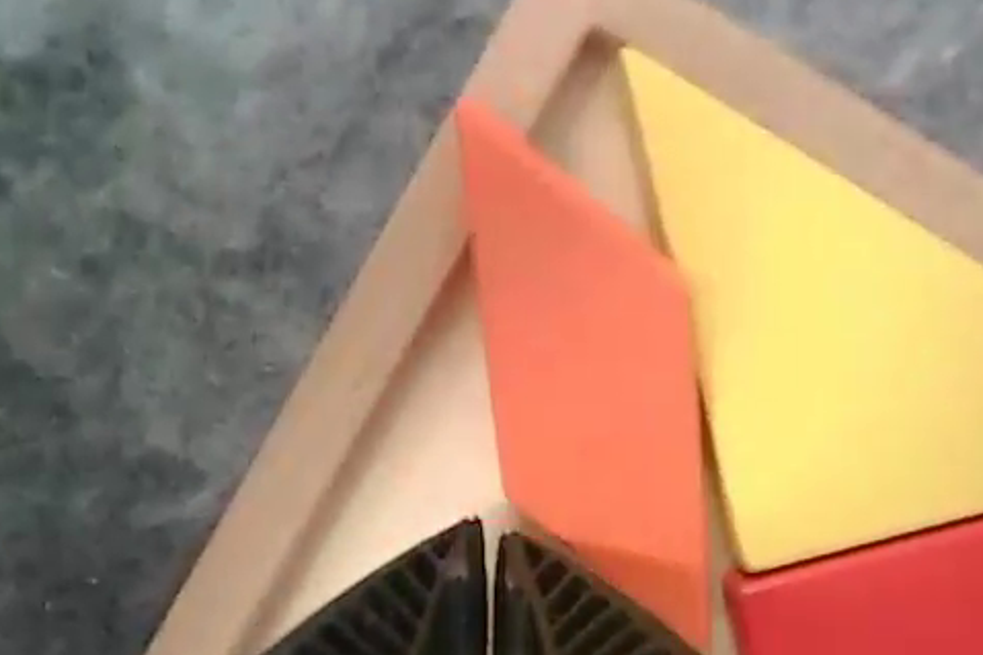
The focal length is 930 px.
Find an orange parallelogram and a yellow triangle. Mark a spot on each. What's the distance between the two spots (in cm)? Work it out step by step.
Orange parallelogram: pixel (585, 407), depth ~ 11.5 cm
Yellow triangle: pixel (873, 366), depth ~ 11.8 cm
Difference across the image ~ 3.7 cm
Depth difference = 11.8 - 11.5 = 0.3 cm
Straight-line distance = sqrt(difference across the image**2 + depth difference**2) = sqrt(3.7**2 + 0.3**2) = 3.7 cm
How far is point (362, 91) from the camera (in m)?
0.124
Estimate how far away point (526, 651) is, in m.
0.108
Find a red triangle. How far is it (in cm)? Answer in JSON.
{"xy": [955, 653], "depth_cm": 12.0}
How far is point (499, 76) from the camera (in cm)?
12.0
